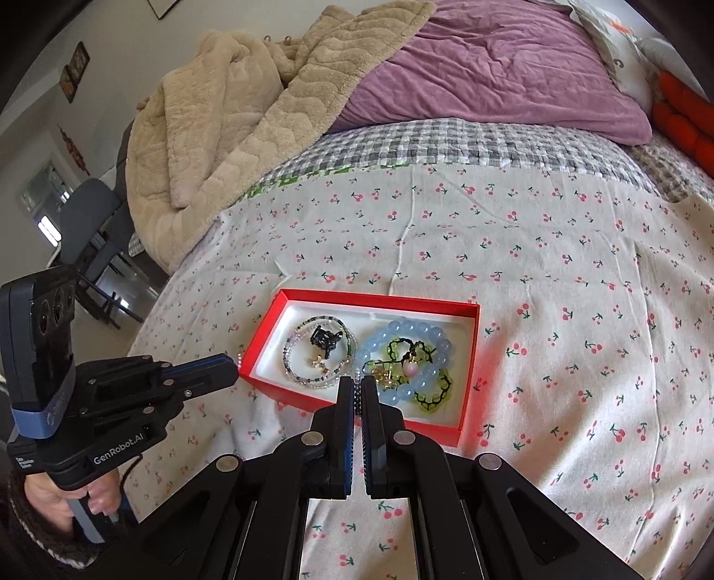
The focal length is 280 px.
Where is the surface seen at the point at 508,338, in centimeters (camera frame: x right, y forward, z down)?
(12.8, 21.0, 2.1)

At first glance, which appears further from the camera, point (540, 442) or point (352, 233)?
point (352, 233)

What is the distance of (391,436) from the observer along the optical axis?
0.259 feet

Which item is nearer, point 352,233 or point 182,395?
point 182,395

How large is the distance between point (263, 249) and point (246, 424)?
240 millimetres

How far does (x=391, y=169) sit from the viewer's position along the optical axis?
0.35 m

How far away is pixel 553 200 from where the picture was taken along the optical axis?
0.858ft

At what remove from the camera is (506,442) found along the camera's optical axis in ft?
0.54

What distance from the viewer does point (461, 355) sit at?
0.594 ft

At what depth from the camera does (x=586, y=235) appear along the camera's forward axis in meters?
0.21

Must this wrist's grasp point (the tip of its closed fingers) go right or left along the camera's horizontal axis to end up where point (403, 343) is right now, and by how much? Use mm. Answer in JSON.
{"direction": "right", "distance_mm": 32}

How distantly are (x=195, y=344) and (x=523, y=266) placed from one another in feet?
1.36

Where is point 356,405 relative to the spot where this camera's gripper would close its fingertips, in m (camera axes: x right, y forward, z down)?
(-0.002, -0.024, 0.000)

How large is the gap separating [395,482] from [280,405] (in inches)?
7.99

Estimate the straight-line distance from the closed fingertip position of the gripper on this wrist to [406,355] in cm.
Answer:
7.1

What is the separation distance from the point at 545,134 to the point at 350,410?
1.732 ft

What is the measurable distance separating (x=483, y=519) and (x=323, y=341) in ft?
0.60

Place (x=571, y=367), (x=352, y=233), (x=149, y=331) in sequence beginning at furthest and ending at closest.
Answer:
1. (x=149, y=331)
2. (x=352, y=233)
3. (x=571, y=367)

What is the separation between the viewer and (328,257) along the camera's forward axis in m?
0.33

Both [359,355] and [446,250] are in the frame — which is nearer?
[359,355]

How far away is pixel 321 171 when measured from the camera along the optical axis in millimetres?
407

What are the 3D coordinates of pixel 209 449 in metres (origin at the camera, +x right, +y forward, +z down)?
(-0.156, 0.232, 0.142)

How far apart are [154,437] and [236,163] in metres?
0.63

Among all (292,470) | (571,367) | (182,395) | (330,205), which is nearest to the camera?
(292,470)

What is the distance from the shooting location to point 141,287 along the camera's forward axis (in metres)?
2.22

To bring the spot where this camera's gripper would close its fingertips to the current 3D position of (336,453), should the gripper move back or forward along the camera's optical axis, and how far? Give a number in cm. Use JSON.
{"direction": "back", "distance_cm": 5.6}

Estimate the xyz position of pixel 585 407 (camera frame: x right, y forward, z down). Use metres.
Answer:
(0.166, 0.141, 0.069)
